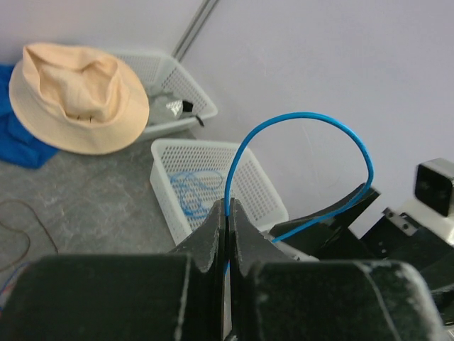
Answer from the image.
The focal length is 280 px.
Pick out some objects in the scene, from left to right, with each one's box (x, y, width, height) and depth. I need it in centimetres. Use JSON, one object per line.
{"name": "blue cloth", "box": [0, 65, 58, 103], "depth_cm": 50.9}
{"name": "beige bucket hat", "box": [9, 43, 140, 111], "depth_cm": 51.8}
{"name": "white plastic basket", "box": [113, 52, 105, 89], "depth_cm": 89.1}
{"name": "white plastic basket", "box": [150, 139, 139, 105], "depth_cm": 76.5}

